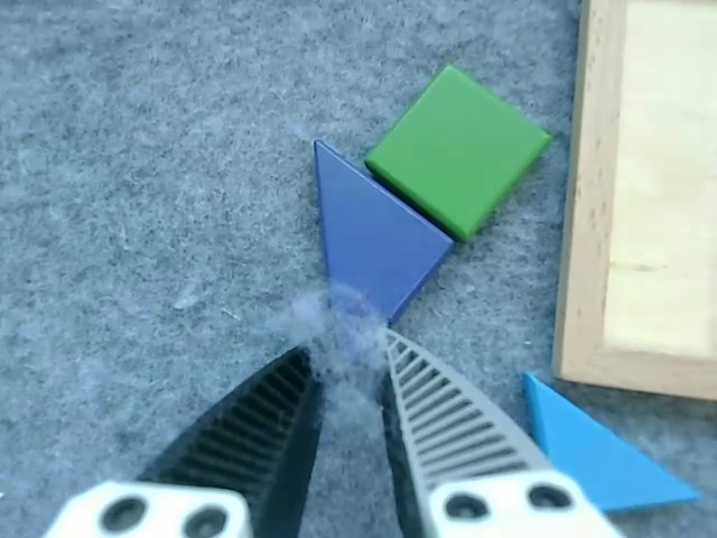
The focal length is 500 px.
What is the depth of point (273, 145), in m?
0.145
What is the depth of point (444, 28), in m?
0.145
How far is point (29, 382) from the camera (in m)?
0.142
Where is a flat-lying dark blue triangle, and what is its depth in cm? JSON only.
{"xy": [382, 249], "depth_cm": 12.9}
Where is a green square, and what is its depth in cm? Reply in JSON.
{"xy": [462, 146], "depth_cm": 13.0}
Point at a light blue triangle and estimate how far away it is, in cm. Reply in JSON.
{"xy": [618, 476], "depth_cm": 11.6}
